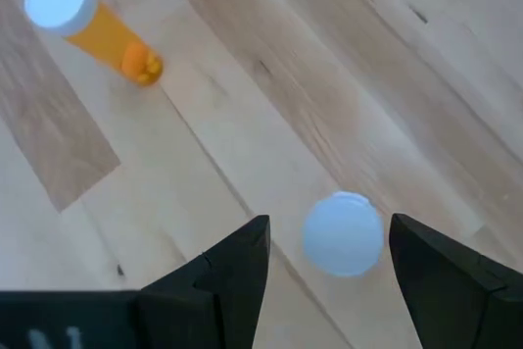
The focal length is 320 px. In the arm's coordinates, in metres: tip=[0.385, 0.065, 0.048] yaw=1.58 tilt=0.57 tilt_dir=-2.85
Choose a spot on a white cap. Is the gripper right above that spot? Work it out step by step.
White cap: pixel (61, 14)
Going straight down, the gripper lands at: (341, 229)
Gap right in the picture ≈ -0.102 m
Gap up in the picture ≈ 0.082 m
Picture right, in the arm's axes = (cos(yaw), sin(yaw)) = (cos(1.58), sin(1.58)) = (-0.009, 1.000)
Picture up, in the arm's axes = (-sin(yaw), cos(yaw)) = (-1.000, -0.009)
Move = gap right · picture right + gap up · picture up = -0.102 · (-0.009, 1.000) + 0.082 · (-1.000, -0.009) = (-0.081, -0.103) m
New position = tip + move = (0.385, 0.065) + (-0.081, -0.103) = (0.304, -0.038) m
Length of the move = √((-0.081)² + (-0.103)²) = 0.131 m
Lined up (within 0.02 m)? 0.131 ≥ 0.02, so no
